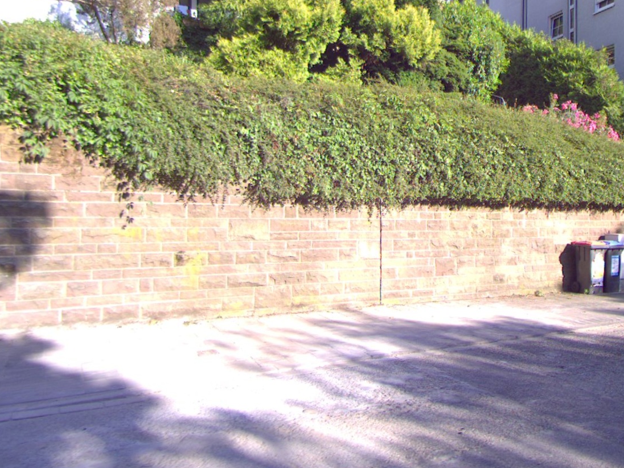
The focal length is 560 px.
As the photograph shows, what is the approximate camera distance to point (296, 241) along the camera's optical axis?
8.04m

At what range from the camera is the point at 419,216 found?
8945 millimetres

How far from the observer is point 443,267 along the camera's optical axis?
29.9ft

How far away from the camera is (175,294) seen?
24.4ft

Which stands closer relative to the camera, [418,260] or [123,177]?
[123,177]

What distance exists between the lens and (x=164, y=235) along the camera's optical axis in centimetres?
740

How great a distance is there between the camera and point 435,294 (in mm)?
9057

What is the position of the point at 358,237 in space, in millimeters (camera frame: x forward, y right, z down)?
(8473, 713, 44)

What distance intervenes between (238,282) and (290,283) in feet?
2.47

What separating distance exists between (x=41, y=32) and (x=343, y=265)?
479 cm

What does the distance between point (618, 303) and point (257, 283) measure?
17.9ft

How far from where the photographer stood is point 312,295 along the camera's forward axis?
8248 mm

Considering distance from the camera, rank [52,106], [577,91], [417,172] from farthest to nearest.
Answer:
[577,91] → [417,172] → [52,106]

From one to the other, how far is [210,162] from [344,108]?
7.27ft

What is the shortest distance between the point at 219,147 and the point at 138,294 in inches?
80.5

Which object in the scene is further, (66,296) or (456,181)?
(456,181)

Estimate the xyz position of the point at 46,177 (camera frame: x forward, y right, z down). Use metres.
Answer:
(6.90, -3.05, -0.64)

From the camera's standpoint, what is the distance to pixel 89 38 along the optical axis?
766 cm

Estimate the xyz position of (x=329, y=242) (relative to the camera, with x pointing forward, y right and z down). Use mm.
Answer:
(8337, 271, 125)

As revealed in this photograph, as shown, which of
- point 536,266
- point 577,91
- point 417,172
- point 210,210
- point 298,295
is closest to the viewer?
point 210,210

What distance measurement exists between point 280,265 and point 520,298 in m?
3.89

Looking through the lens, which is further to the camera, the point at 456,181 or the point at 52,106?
the point at 456,181

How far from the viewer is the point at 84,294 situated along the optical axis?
7.01 meters
